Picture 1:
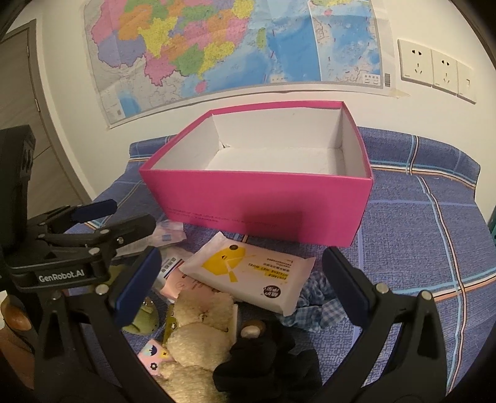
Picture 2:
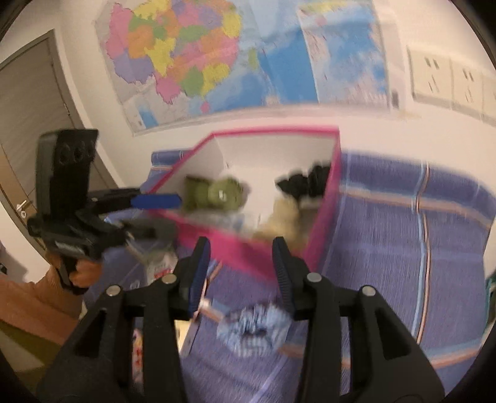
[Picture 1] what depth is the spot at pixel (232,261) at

8.0 inches, roughly.

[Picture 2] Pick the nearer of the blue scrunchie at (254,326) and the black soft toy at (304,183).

The blue scrunchie.

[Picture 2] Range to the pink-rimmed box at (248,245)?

About 7.1 inches.

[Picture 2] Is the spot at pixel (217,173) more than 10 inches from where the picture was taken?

yes

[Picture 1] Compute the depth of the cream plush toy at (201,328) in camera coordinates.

That's 4.7 inches.

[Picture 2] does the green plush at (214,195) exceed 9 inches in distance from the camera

yes

